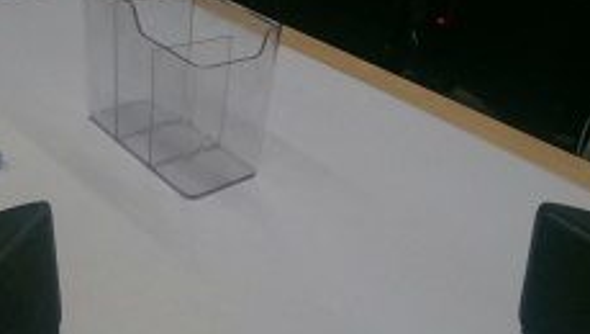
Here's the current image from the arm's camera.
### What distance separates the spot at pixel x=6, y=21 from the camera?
That's 0.520 metres.

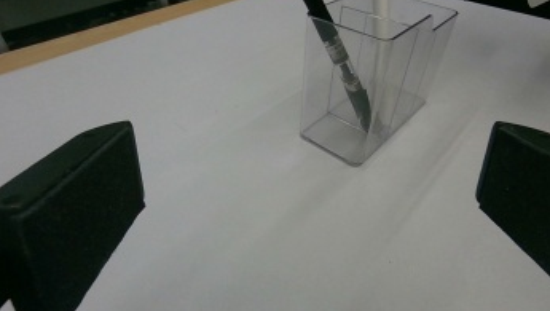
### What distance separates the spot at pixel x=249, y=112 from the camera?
That's 0.315 metres.

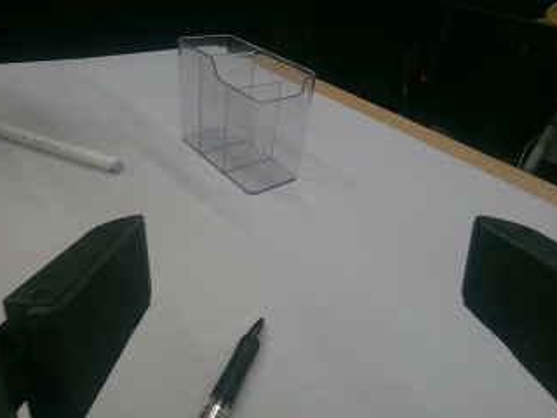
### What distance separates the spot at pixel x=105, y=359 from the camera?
That's 0.069 metres.

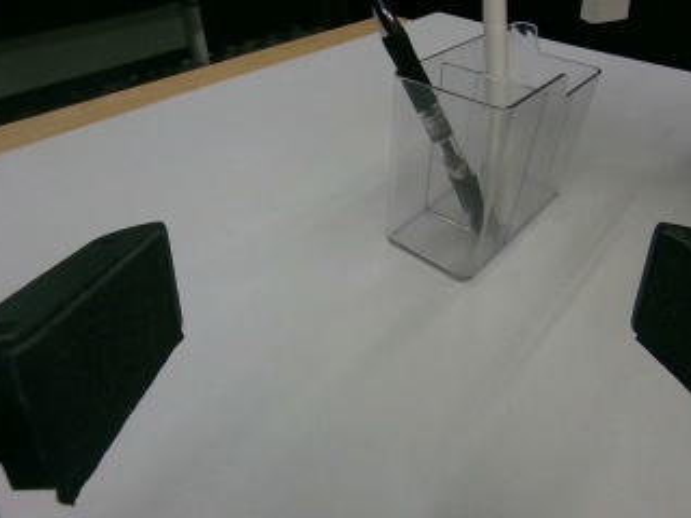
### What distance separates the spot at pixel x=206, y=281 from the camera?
That's 0.266 metres.

